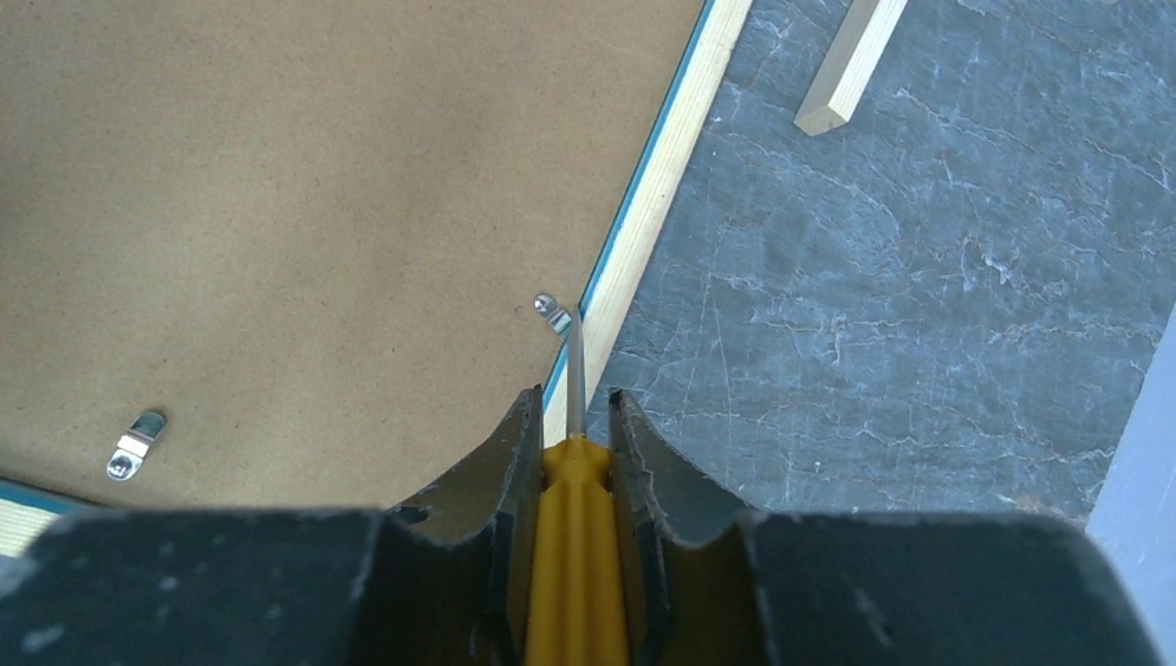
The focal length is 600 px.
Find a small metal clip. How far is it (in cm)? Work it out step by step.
Position in the image: (144, 430)
Opposite edges: (113, 479), (154, 413)
Size in pixels = √((154 − 113)² + (479 − 413)²) = 78 px
Actual size ≈ 2.3 cm
Depth = focal length × actual size ÷ size in pixels = 600 × 2.3 ÷ 78 = 17.7 cm
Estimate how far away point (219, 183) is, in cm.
18.8
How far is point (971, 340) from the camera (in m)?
0.300
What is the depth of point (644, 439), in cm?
10.7
